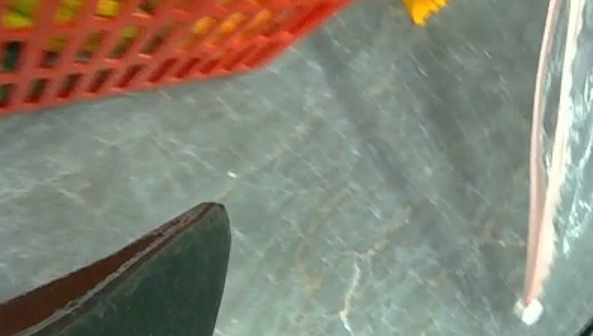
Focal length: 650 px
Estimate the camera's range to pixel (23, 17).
23.6 cm.

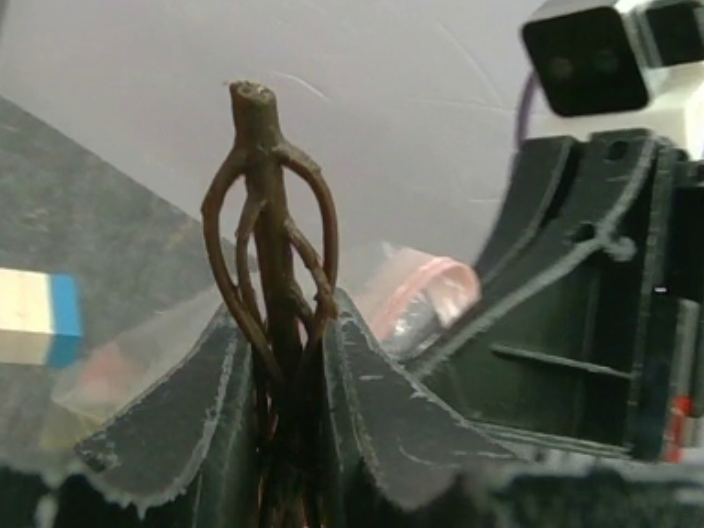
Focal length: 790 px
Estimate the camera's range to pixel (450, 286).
22.5 cm.

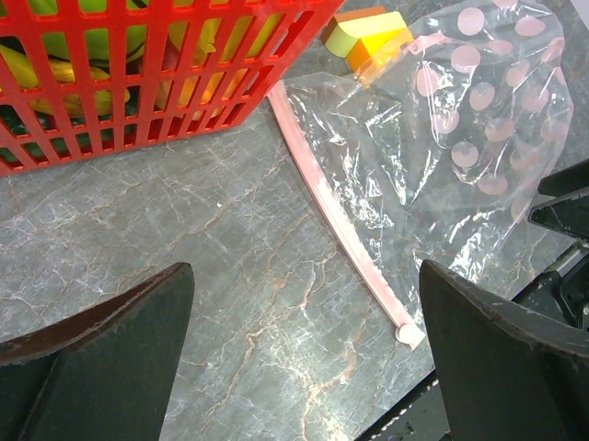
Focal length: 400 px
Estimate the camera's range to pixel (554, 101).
40.0 cm.

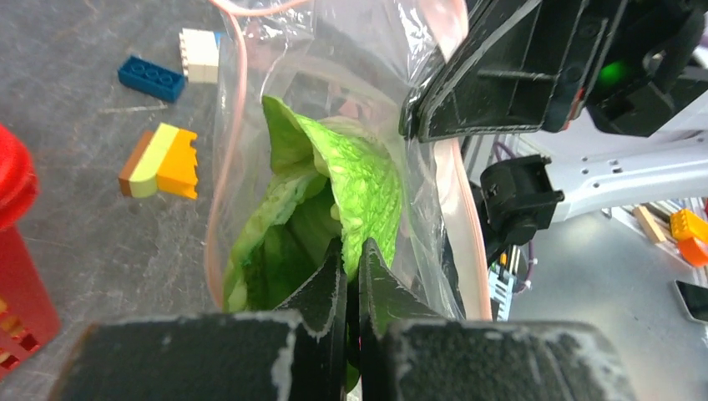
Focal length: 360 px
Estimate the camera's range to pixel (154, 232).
35.7 cm.

